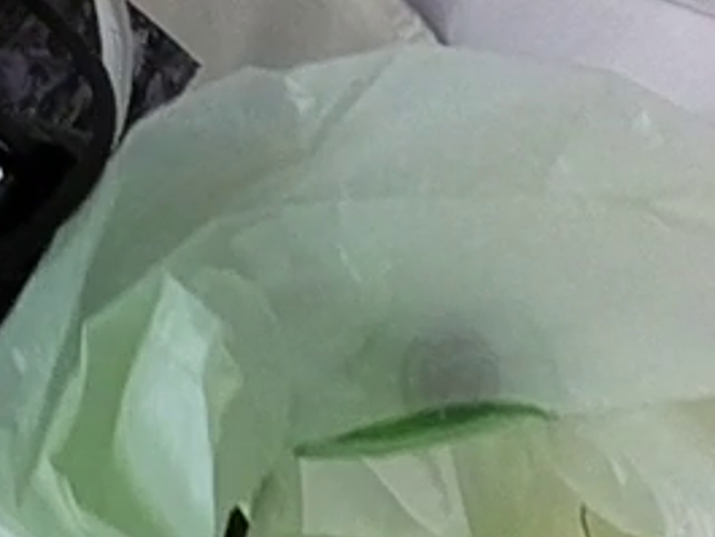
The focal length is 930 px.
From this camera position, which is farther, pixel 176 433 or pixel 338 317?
pixel 338 317

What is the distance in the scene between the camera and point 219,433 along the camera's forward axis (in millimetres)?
124

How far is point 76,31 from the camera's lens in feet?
1.215

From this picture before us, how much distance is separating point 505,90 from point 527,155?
0.017m

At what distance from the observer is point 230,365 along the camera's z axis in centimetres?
12.8

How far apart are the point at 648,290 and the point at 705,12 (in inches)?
11.06

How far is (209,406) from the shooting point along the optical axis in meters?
0.124

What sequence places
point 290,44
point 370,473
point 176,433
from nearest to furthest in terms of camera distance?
1. point 176,433
2. point 370,473
3. point 290,44

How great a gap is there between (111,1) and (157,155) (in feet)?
0.635

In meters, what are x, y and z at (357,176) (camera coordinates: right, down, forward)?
(0.000, -0.020, 0.201)

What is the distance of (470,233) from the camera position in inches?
7.93

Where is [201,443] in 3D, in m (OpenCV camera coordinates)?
(-0.021, 0.024, 0.123)

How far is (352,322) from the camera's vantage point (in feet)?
0.627

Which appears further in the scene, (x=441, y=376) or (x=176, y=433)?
(x=441, y=376)

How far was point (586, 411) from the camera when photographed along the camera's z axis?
201 millimetres

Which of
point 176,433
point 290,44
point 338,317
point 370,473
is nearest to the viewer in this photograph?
point 176,433

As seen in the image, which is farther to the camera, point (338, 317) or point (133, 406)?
point (338, 317)

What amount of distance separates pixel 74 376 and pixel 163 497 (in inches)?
0.95

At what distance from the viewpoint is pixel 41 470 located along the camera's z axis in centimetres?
12.3

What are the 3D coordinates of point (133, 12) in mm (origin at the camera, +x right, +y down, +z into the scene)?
(-94, -112, 384)

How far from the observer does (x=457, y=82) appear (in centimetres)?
21.6
